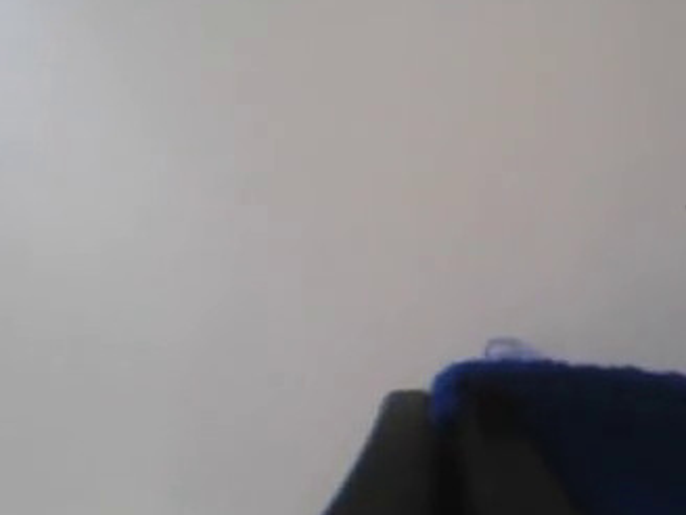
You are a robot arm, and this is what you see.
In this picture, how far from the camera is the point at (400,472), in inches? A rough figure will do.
Looks like 4 inches.

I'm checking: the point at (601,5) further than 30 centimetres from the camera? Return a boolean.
false

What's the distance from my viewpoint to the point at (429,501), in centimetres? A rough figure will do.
I'd estimate 9 centimetres.

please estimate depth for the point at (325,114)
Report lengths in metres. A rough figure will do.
0.20 metres, roughly.

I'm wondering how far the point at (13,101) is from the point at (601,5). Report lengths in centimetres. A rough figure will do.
Around 12 centimetres.

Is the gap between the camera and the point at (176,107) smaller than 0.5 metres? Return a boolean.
true

